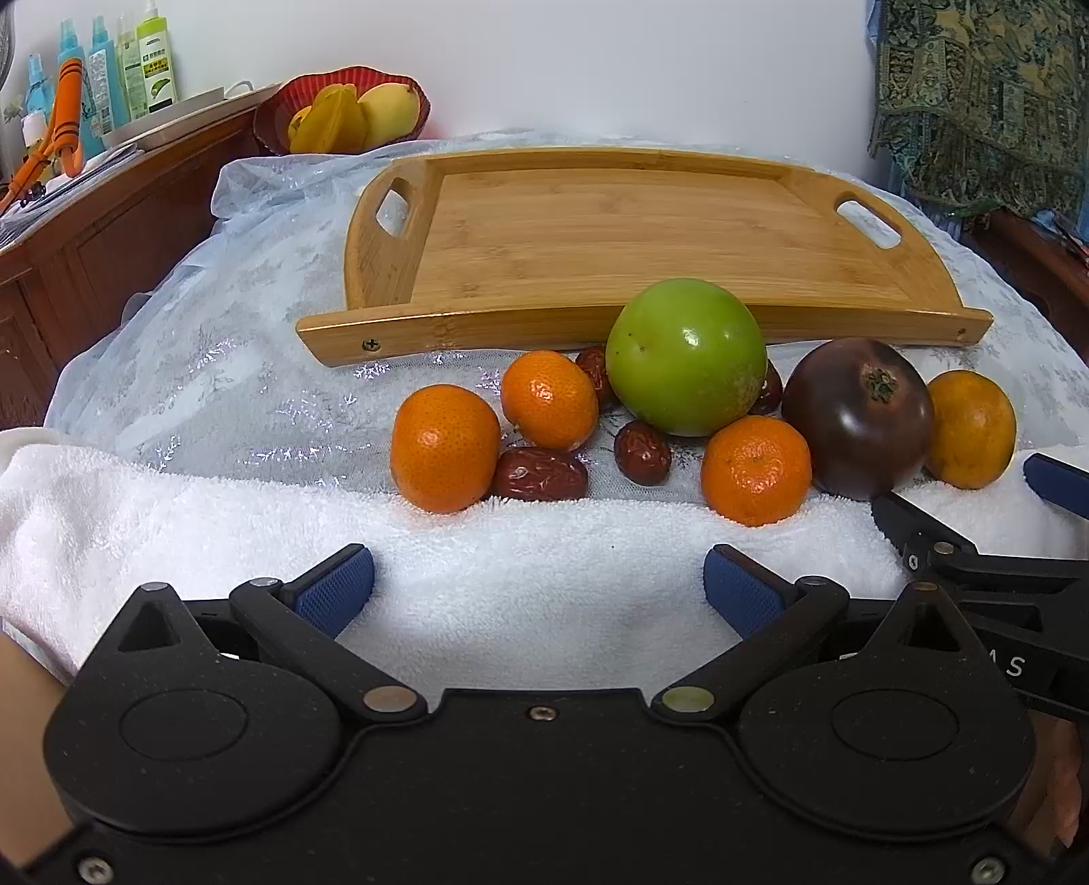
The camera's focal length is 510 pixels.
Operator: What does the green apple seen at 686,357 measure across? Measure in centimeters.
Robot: 5.6
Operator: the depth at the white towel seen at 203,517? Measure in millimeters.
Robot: 156
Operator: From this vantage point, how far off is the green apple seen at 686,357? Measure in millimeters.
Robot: 161
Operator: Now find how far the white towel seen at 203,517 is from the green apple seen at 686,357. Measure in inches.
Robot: 7.1
